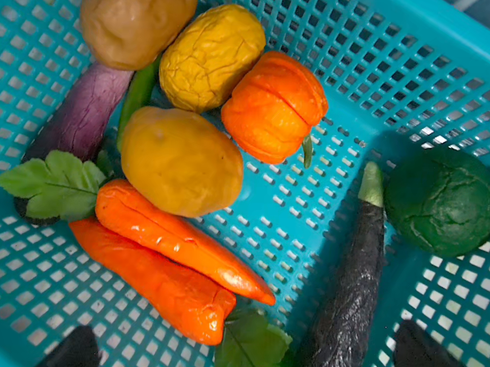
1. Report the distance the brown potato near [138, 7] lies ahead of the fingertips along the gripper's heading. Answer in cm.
15.8 centimeters
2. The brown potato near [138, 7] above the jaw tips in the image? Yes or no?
Yes
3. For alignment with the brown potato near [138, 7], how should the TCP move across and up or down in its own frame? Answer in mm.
Left 59 millimeters, up 68 millimeters
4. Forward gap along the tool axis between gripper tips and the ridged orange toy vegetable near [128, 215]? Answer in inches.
4.9 inches
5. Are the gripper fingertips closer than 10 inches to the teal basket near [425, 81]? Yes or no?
Yes
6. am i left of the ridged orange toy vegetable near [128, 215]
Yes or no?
No
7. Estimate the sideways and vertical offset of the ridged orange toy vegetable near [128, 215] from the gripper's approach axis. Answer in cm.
Left 7.4 centimeters, down 5.4 centimeters
